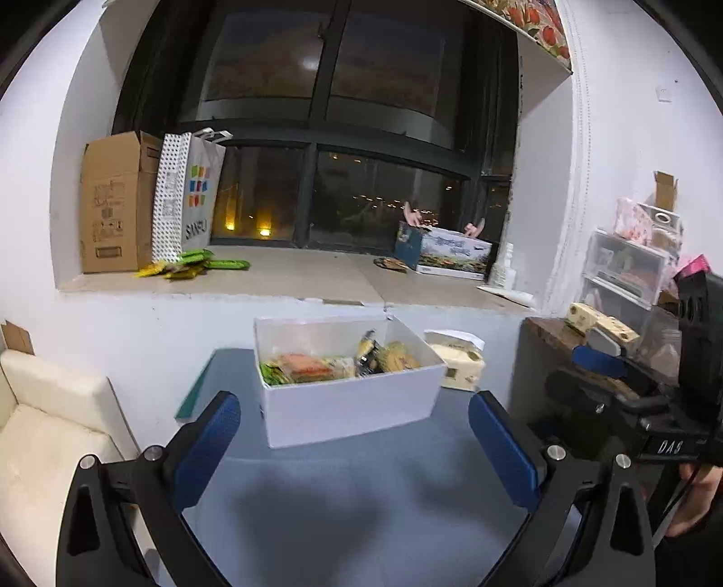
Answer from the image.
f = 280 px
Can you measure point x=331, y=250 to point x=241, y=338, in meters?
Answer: 0.610 meters.
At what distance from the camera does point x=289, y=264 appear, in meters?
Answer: 0.824 meters.
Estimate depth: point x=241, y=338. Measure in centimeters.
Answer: 58.2 centimeters.
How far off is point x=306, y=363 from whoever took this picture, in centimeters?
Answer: 44.9 centimeters.
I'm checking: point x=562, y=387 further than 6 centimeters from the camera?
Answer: Yep.
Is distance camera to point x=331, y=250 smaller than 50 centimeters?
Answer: Nope.
